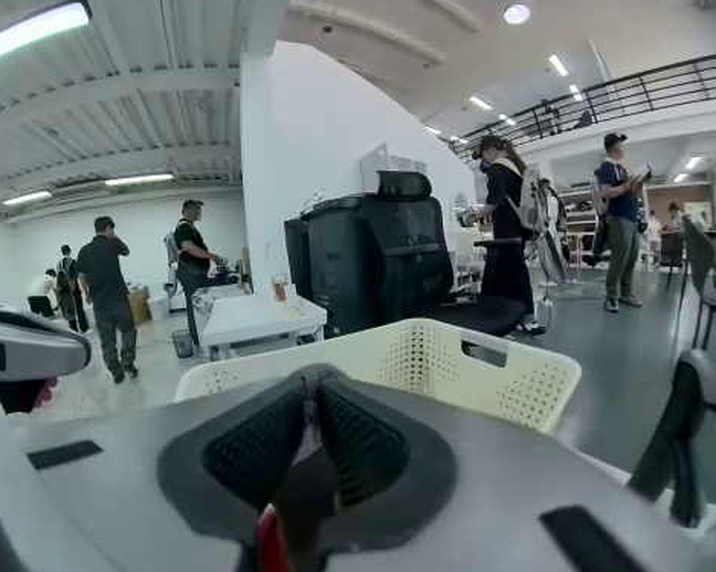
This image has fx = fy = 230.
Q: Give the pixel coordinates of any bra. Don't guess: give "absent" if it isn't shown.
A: absent
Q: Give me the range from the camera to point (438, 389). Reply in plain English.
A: Around 0.36 metres.
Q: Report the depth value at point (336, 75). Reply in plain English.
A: About 2.38 metres from the camera.
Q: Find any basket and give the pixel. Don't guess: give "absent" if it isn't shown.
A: (474, 357)
